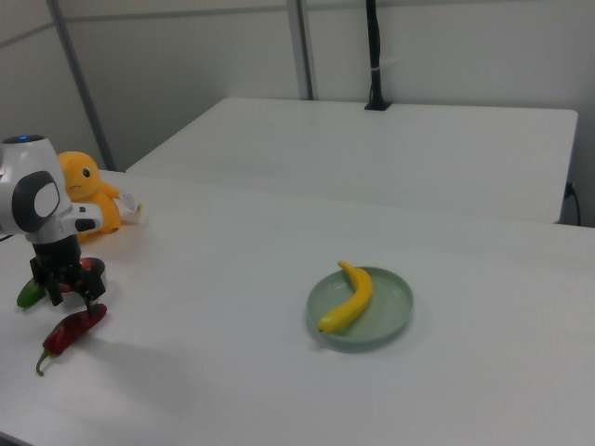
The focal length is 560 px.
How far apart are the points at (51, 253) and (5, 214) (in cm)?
16.3
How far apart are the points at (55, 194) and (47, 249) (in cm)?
12.5
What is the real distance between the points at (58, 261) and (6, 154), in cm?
21.0
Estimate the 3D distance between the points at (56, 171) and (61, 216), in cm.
8.0
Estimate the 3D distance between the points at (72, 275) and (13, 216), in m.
0.21
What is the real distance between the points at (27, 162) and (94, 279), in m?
0.25
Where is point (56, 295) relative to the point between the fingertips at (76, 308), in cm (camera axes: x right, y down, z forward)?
-4.2, -2.3, 0.7
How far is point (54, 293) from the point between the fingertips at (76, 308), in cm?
5.2
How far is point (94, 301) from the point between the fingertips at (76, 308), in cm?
6.0
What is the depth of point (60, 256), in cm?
99.7
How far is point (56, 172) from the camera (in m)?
0.94
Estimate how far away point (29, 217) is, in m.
0.86
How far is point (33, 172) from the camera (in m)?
0.89
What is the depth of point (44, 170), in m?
0.91
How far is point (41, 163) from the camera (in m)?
0.91
